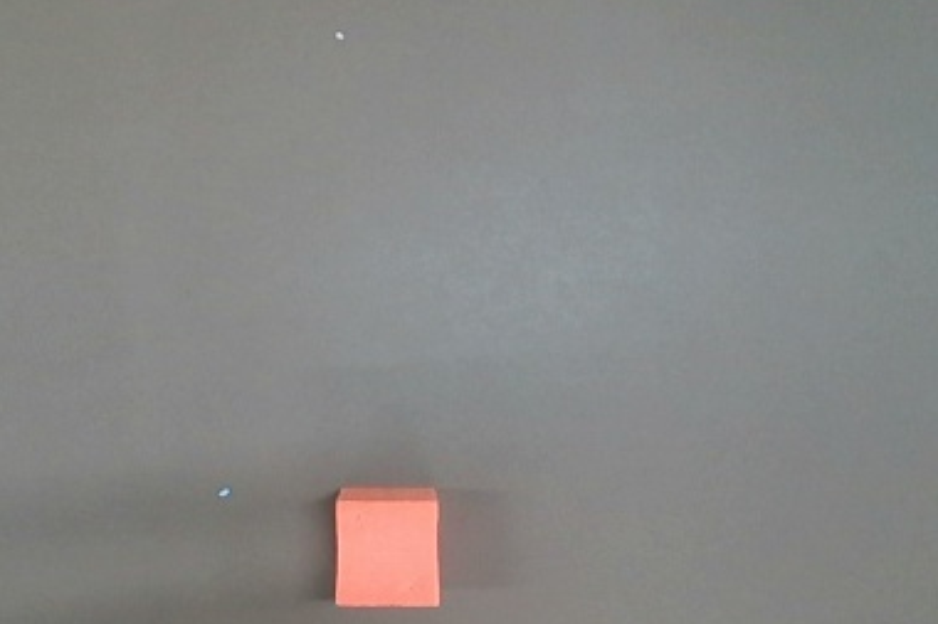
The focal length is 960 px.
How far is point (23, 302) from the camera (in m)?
0.60
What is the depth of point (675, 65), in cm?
59.4
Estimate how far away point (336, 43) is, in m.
0.59
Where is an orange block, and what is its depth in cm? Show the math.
Location: (386, 524)
Edges: (388, 489), (388, 605)
Apparent span = 605 − 489 = 116 px
Real span ≈ 6.8 cm
Distance = focal length × real span ÷ apparent span = 960 × 6.8 ÷ 116 = 56.3 cm
